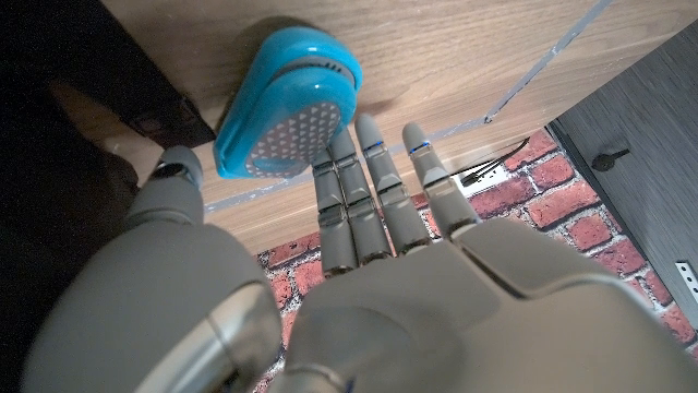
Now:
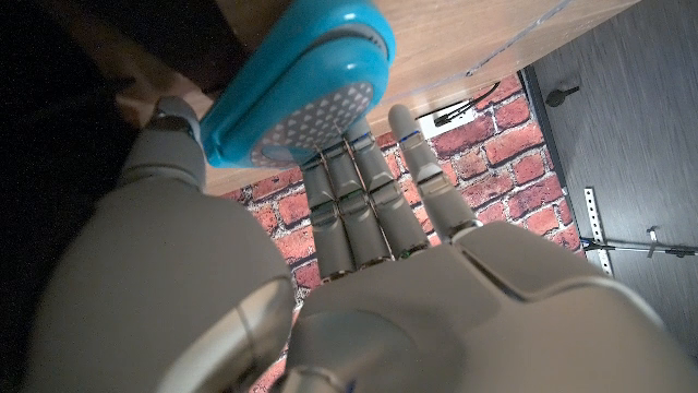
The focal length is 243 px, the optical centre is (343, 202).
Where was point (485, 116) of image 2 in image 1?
[520, 176]
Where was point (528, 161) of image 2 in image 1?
[586, 222]
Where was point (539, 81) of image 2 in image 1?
[577, 146]
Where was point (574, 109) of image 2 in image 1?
[630, 173]
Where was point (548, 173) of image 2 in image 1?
[616, 236]
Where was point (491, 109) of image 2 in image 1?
[525, 169]
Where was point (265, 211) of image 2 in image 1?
[280, 279]
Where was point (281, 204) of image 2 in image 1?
[298, 272]
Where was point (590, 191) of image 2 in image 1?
[685, 266]
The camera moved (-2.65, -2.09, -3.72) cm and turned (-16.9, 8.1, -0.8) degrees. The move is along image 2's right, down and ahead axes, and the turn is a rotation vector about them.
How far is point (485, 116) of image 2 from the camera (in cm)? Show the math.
Match in image 1: (520, 176)
Lens distortion: small
Corrected for the turn = (520, 176) rotated by (16.9, -8.1, 0.8) degrees = (483, 107)
Shift in y = 107 - 116 = -9 px, too small to triangulate
Depth by eye ~ 61.8 cm
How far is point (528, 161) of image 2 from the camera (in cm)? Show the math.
Match in image 1: (586, 222)
Lens distortion: small
Corrected for the turn = (586, 222) rotated by (16.9, -8.1, 0.8) degrees = (529, 154)
Shift in y = 154 - 161 = -7 px, too small to triangulate
Depth by eye ~ 63.0 cm
